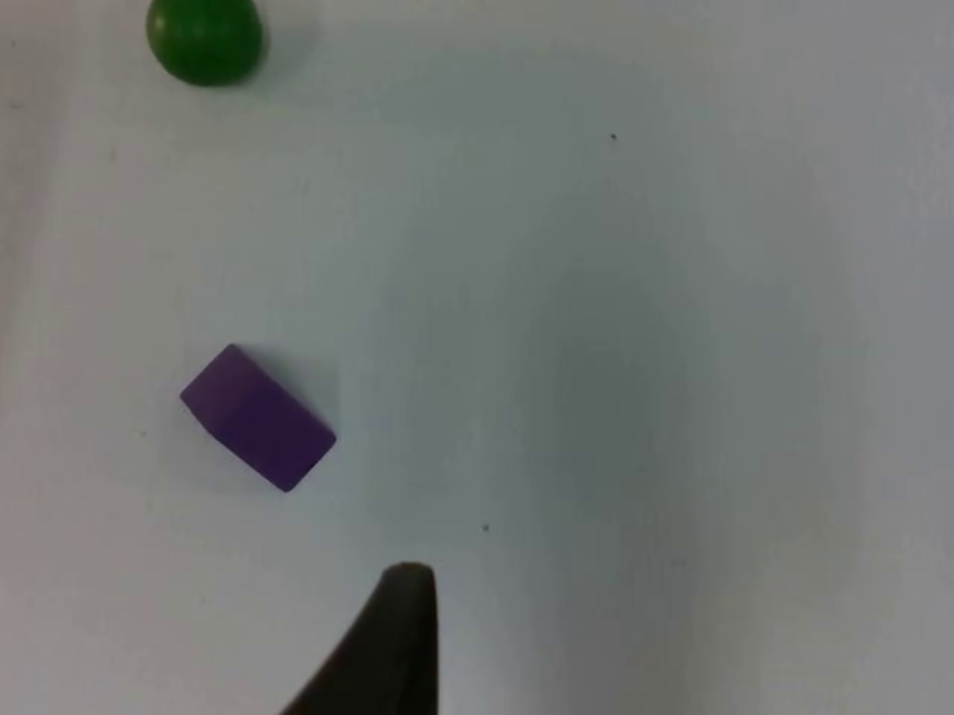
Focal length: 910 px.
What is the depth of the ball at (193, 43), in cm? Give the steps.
Physical size ≈ 4.7 cm
Edges: (148, 43), (264, 43)
Size in pixels = 264 - 148 = 116 px
Depth = focal length × physical size / size in pixels = 910 × 4.7 / 116 = 36.9 cm
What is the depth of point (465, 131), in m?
0.39
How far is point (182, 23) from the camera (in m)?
0.37
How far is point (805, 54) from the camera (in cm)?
39.4
